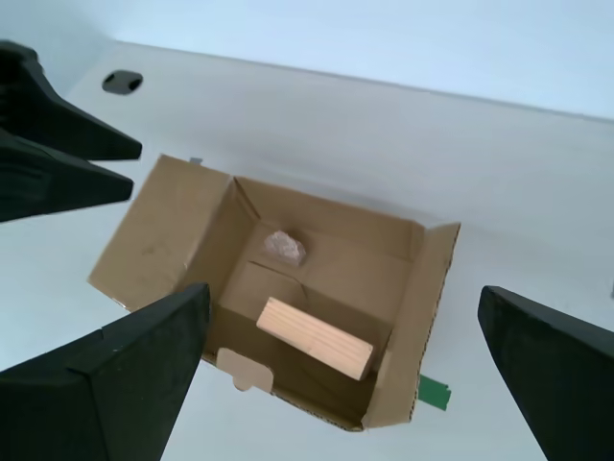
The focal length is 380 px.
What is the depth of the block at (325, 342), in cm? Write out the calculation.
Actual size ≈ 12.3 cm
Edge pixels: (263, 312), (368, 364)
Size in pixels = √((368 - 263)² + (364 - 312)²) = 117 px
Distance = focal length · actual size / size in pixels = 380 · 12.3 / 117 = 39.9 cm
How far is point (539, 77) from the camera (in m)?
0.502
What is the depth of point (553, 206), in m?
0.468
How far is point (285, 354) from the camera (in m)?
0.445
